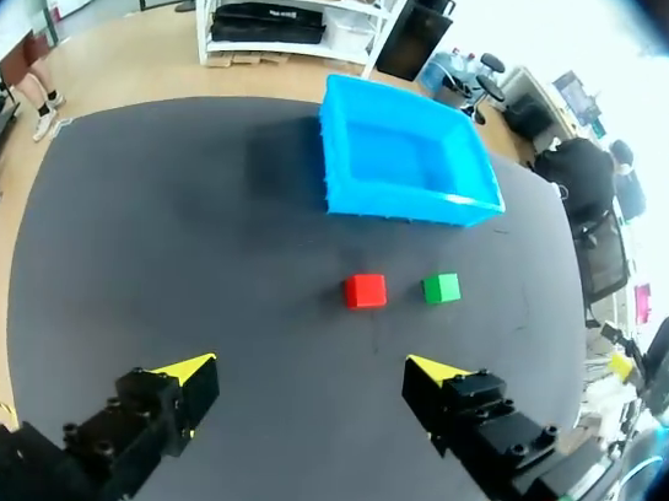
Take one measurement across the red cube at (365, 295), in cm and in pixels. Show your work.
Actual span ≈ 3.2 cm
Endpoints: (365, 274), (365, 308)
Span in pixels = 308 - 274 = 34 px
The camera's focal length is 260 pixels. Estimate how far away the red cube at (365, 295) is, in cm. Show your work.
Depth = focal length * actual span / span in pixels = 260 * 3.2 / 34 = 24.5 cm
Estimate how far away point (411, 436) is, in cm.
23.2
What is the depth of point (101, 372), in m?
0.184
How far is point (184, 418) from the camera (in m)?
0.068
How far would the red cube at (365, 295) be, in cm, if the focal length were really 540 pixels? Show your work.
Depth = focal length * actual span / span in pixels = 540 * 3.2 / 34 = 50.8 cm
